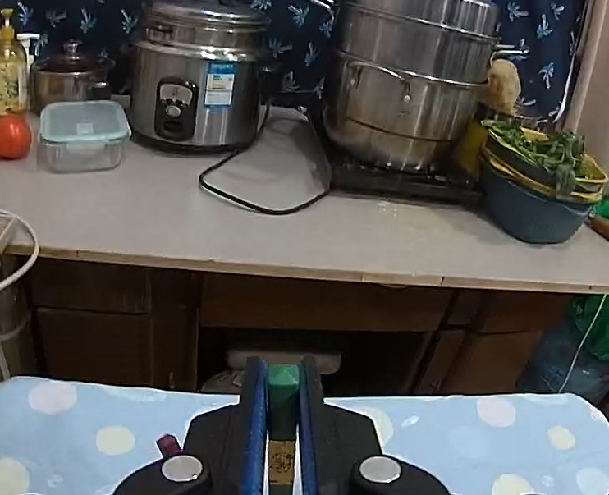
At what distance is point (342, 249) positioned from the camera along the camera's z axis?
682mm

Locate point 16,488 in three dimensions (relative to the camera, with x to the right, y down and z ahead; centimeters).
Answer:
(-23.4, 20.1, 33.1)

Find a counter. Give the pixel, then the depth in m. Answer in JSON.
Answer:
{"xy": [362, 240], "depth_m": 0.705}

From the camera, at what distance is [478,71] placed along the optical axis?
2.462 feet

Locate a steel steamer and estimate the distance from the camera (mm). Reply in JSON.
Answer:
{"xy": [410, 67], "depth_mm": 727}

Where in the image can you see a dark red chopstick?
(166, 449)

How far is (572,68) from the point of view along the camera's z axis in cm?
102.0

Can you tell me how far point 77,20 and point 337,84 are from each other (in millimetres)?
630

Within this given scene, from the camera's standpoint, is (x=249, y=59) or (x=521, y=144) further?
(x=249, y=59)

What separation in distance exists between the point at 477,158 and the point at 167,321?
60.8 centimetres

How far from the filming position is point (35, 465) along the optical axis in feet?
1.168

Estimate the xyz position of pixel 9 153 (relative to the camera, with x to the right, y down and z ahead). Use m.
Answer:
(-0.489, -0.156, 0.727)

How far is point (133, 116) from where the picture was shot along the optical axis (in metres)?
0.833

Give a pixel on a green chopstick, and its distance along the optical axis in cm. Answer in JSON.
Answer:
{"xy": [277, 494], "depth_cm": 11.2}

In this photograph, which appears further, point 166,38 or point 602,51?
point 602,51

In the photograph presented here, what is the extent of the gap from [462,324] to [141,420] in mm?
650

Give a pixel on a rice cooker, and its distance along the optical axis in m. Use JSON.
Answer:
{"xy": [197, 84], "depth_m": 0.777}

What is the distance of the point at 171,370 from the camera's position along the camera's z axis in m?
0.869

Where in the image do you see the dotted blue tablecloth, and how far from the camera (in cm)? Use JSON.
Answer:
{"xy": [486, 436], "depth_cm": 46.6}

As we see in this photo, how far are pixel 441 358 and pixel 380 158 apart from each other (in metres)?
0.407

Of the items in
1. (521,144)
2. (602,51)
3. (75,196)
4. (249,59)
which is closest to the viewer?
(75,196)

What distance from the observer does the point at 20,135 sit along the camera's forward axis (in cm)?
72.9

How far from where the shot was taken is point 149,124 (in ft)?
2.649
